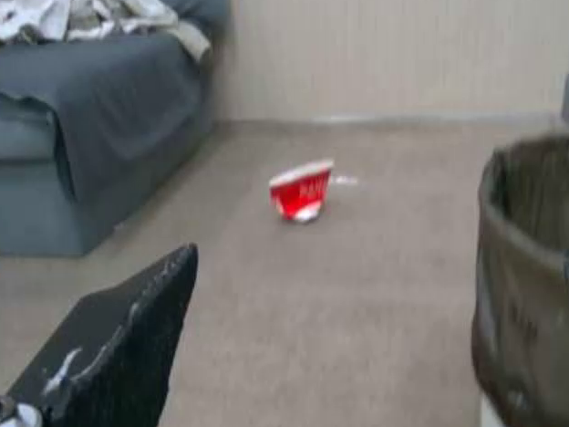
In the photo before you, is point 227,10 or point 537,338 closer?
point 537,338

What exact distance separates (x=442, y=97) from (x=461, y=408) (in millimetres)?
1082

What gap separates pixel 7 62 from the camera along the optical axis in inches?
38.47

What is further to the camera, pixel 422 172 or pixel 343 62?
pixel 343 62

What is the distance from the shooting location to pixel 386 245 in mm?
888

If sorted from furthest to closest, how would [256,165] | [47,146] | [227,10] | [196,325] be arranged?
[227,10] → [256,165] → [47,146] → [196,325]

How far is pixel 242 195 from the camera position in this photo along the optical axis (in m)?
1.141

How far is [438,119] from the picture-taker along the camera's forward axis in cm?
148.8

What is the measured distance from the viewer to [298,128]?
1.519 m

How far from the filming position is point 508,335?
0.397 metres

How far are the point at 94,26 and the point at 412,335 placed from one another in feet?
3.342

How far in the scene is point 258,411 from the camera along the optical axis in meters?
0.571

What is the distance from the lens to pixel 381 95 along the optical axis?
150.8 centimetres

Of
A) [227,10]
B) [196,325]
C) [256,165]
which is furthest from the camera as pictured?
[227,10]

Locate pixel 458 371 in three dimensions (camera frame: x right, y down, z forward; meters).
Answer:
(0.245, 0.167, 0.600)

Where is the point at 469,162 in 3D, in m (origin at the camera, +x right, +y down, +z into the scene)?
(0.503, -0.103, 1.185)

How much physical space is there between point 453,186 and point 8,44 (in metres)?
1.087

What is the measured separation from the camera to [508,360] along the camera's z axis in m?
0.399

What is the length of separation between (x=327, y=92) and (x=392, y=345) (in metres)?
0.999

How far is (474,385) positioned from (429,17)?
1070 mm

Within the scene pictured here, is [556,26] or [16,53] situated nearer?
[16,53]

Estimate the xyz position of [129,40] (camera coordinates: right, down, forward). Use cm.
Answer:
(-37.7, -31.8, 118.2)

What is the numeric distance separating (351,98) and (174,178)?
62.7 cm
